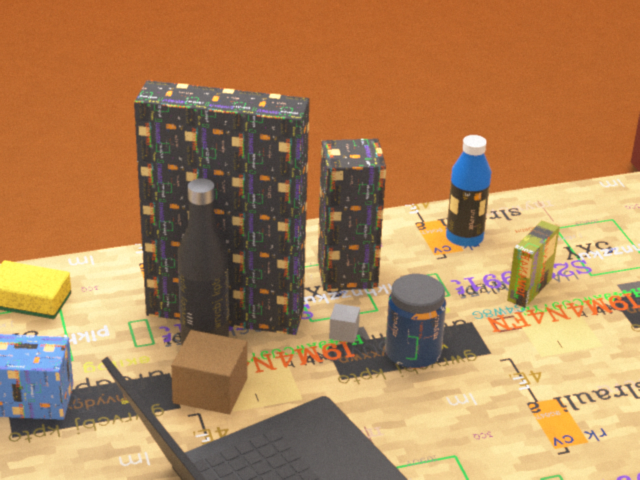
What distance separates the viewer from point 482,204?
6.190 ft

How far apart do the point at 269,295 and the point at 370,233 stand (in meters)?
0.161

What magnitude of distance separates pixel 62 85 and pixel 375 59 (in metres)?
0.920

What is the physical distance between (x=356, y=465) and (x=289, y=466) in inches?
2.94

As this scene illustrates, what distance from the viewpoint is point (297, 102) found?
1.605 metres

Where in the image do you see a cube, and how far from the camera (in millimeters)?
(344, 323), 1727 millimeters

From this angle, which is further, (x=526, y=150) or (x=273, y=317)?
(x=526, y=150)

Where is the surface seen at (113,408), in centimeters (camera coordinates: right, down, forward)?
(-24.2, 19.8, 163.0)

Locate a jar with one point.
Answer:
(415, 321)

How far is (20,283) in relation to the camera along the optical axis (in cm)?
176.5

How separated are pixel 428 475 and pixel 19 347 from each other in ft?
1.609

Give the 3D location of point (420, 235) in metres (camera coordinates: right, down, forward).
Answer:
(0.140, -0.006, 1.940)

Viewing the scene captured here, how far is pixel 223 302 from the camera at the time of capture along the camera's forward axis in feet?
5.513

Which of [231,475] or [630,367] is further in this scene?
[630,367]

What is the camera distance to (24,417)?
1611 mm

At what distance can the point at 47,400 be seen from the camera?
1.594 m

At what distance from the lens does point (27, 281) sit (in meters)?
1.769

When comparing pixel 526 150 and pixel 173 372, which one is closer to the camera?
pixel 173 372

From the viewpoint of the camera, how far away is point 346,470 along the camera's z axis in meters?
1.539
